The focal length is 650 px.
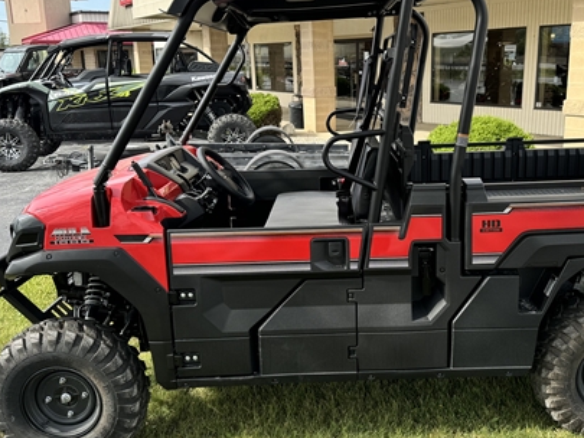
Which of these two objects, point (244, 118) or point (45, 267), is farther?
point (244, 118)

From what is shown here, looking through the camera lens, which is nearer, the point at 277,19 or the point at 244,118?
the point at 277,19

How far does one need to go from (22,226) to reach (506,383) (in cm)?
265

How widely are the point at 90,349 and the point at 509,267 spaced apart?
1930 mm

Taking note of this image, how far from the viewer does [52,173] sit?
1059cm

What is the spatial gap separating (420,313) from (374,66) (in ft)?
4.35

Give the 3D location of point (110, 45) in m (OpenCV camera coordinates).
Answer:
(-2.77, -2.68, 10.33)

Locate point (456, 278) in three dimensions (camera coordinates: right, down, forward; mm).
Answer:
(743, 271, 2867)

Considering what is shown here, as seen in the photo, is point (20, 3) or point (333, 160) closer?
point (333, 160)

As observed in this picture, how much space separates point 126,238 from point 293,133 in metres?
13.0

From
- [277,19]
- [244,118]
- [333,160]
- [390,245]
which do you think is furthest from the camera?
[244,118]

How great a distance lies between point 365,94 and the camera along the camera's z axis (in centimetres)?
350

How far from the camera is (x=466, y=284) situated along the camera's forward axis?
9.42 feet

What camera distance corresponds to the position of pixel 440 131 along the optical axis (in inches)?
308

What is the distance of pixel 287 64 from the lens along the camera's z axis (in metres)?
22.6

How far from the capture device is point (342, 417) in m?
3.36

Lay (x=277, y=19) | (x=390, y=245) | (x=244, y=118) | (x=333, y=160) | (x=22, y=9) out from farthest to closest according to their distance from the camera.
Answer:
(x=22, y=9) > (x=244, y=118) > (x=333, y=160) > (x=277, y=19) > (x=390, y=245)

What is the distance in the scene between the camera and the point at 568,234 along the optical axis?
2.81 meters

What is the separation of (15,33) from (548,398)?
4495cm

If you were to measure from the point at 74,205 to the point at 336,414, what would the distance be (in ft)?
5.44

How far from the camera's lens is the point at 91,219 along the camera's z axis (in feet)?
9.63

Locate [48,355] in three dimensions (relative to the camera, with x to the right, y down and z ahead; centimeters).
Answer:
(-109, 62, 305)

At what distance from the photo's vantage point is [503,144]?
13.9ft
